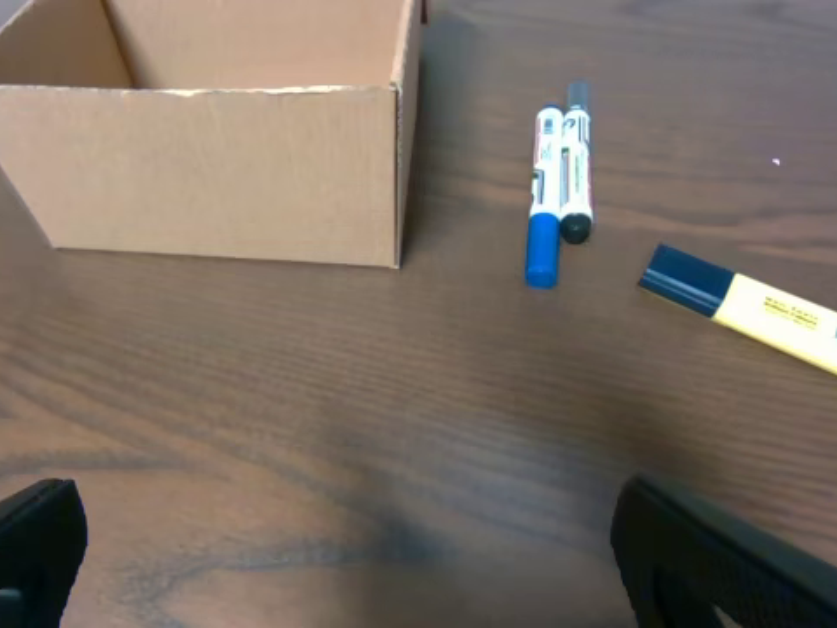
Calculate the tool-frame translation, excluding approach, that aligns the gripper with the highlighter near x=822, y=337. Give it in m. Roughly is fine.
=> right: 0.19, down: 0.03
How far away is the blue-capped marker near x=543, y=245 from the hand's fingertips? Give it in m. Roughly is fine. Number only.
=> 0.21
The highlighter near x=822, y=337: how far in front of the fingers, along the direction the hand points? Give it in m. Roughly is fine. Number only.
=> 0.13
